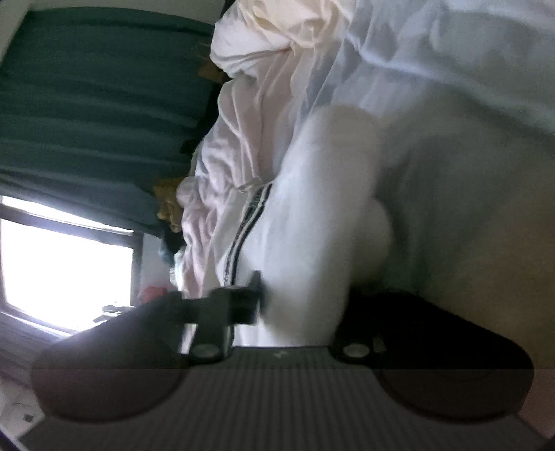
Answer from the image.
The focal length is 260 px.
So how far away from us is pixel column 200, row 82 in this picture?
1.462 m
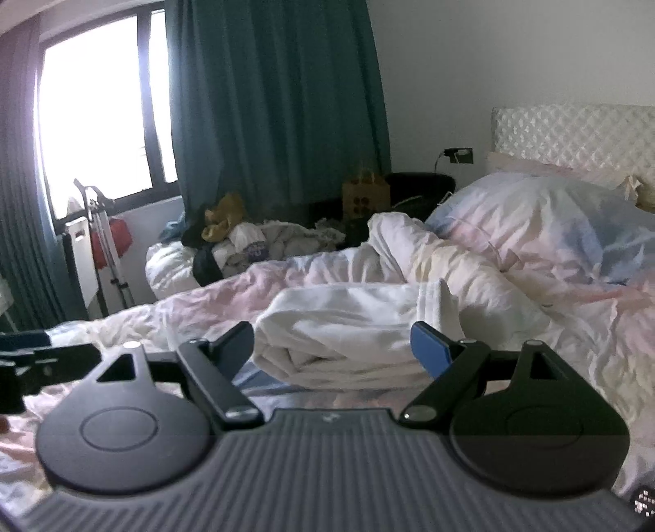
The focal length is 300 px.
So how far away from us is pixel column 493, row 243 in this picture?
0.667 m
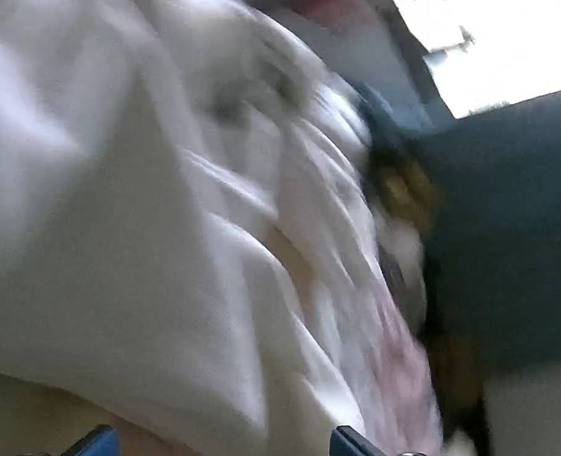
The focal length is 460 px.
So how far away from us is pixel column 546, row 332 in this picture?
1.945 m
